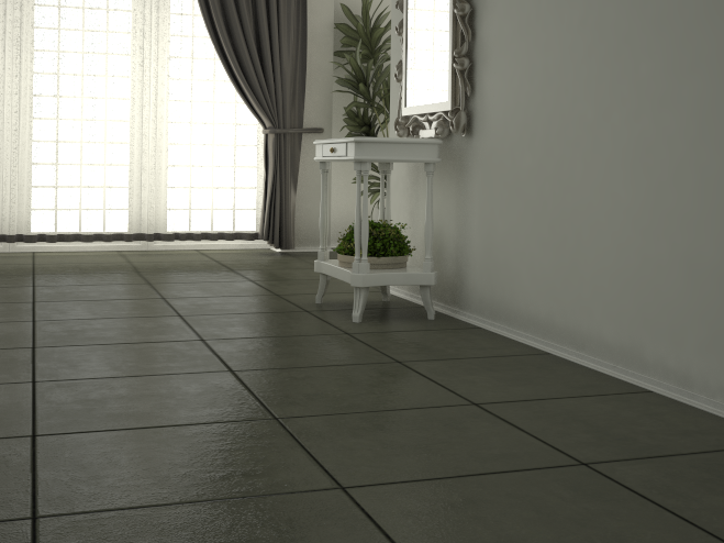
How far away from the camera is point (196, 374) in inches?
125

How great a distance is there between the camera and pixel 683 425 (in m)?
2.64

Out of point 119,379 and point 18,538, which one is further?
point 119,379

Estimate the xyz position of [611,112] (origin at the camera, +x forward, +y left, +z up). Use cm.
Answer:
(323, -84, 53)

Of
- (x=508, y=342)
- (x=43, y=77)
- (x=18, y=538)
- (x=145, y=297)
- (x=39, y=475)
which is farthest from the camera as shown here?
(x=43, y=77)

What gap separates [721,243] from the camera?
108 inches

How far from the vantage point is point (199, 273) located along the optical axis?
19.9 ft

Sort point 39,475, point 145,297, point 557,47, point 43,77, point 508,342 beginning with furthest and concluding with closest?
point 43,77 > point 145,297 > point 508,342 > point 557,47 > point 39,475

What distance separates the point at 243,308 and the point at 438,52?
151cm

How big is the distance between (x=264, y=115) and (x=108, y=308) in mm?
2925

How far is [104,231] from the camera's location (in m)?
7.08

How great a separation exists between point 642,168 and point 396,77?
2081 mm

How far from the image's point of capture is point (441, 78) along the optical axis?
4.42m

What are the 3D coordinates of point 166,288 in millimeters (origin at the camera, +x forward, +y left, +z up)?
(5301, 1059, -89)

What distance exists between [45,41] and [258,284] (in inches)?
106

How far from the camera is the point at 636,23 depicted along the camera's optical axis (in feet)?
10.1

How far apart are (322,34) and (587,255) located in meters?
4.63

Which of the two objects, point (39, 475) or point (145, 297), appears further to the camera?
point (145, 297)

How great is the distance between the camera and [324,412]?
107 inches

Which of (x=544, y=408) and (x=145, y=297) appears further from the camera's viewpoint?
(x=145, y=297)

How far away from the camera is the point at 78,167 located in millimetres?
7039

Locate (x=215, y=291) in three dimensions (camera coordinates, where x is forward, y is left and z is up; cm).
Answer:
(520, 78, -10)

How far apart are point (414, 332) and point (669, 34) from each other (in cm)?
165
